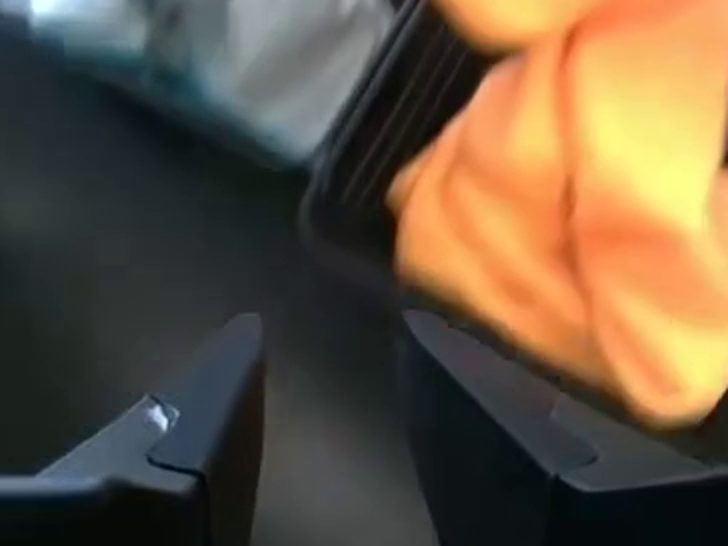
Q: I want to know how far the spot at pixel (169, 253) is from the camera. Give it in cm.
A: 41.1cm
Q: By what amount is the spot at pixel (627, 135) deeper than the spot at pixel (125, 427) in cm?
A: 24.4cm
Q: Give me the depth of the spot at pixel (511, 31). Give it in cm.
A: 29.9cm
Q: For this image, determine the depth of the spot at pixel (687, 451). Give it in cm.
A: 37.8cm
